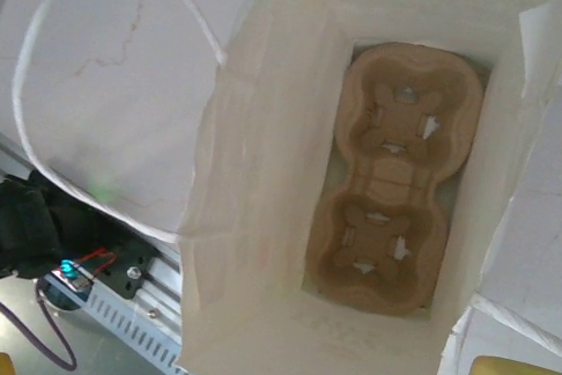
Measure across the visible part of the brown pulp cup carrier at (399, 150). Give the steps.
True span ≈ 21.5 cm
Edge pixels: (365, 310), (422, 47)
Span in the image = sqrt((422 - 365)^2 + (310 - 47)^2) = 269 px
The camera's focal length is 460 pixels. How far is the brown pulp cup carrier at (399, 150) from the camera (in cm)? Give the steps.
Distance = focal length * true span / span in the image = 460 * 21.5 / 269 = 36.8 cm
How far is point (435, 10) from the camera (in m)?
0.283
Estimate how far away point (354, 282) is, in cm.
38.7
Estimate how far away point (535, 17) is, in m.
0.180
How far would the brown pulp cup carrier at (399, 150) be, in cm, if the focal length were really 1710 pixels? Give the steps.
Distance = focal length * true span / span in the image = 1710 * 21.5 / 269 = 136.7 cm
